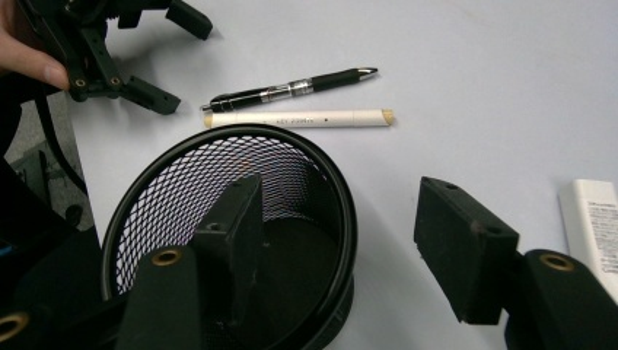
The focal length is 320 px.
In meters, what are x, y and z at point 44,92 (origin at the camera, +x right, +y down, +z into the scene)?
(-0.263, -0.082, 0.313)

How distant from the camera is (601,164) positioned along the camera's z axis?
0.199 metres

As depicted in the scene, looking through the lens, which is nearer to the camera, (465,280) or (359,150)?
(465,280)

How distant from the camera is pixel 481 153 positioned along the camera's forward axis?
21.4cm

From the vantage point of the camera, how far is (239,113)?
0.258 metres

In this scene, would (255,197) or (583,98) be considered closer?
(255,197)

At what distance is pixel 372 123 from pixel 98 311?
7.95 inches

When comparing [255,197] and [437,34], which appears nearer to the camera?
[255,197]

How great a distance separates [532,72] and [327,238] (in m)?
0.205

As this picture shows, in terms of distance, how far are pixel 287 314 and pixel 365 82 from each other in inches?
7.26

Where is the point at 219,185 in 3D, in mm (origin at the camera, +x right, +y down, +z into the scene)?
(-41, 5, 146)

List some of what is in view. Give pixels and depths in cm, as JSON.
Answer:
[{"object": "white block", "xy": [593, 219], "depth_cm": 16.4}]

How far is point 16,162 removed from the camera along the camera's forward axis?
3.803ft

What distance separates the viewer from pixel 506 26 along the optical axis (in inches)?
10.52

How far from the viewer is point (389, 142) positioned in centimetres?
22.9

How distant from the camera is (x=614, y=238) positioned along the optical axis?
15.8 centimetres

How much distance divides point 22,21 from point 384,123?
271 mm

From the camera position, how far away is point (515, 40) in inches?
10.19
